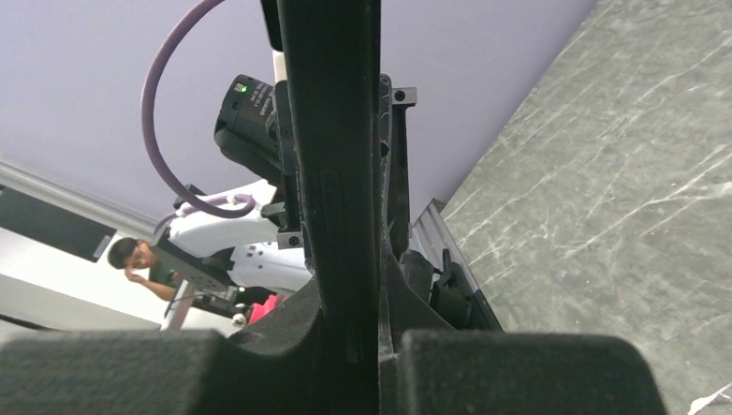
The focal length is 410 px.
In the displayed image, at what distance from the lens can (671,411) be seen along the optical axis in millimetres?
303

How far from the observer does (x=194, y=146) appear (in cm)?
71.4

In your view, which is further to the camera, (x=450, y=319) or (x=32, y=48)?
(x=32, y=48)

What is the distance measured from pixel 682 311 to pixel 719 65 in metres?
0.260

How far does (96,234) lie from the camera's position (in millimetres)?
846

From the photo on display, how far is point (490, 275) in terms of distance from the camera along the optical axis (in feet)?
1.845

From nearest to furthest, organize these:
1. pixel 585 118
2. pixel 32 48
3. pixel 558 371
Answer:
pixel 558 371, pixel 585 118, pixel 32 48

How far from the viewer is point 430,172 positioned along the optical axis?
0.784 meters

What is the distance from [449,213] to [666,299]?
0.420 meters

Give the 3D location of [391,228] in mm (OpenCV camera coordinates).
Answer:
(15, 12, 232)

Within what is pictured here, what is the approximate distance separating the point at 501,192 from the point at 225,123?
46.0 cm

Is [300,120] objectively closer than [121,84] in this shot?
Yes

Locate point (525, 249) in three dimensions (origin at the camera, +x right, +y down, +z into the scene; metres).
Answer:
(0.209, 0.055, 0.524)

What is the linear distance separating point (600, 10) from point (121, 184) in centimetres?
85.0

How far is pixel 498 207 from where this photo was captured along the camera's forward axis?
2.029 ft

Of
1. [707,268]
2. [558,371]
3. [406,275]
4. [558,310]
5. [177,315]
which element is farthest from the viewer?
[177,315]

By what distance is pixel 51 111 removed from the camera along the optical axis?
0.670 metres

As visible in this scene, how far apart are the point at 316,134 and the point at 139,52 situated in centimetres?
71.6

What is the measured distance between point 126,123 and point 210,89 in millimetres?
154

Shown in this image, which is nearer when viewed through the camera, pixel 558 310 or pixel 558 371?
pixel 558 371

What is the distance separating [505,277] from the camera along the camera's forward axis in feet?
1.763

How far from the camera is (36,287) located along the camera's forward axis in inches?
109.86

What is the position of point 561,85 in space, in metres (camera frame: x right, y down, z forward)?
(0.301, -0.188, 0.614)
